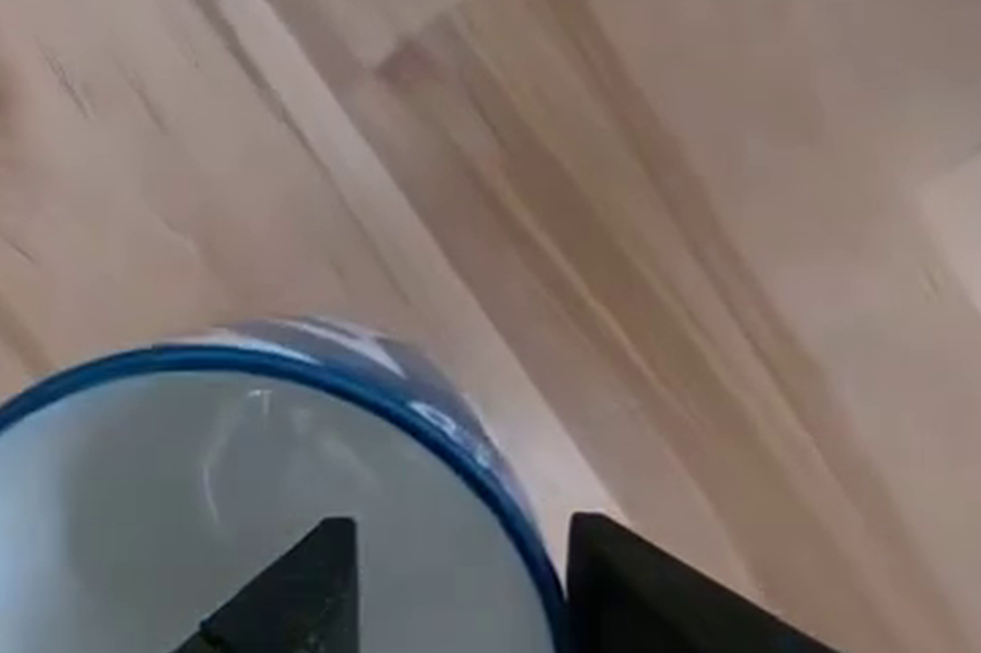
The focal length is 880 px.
### How far is the blue-grey mug @ (126, 494) from the fingertips, broken down into sideways, up-down and forward-back (millimetres)? Tell me briefly.
42 mm to the left, 9 mm up and 1 mm back.

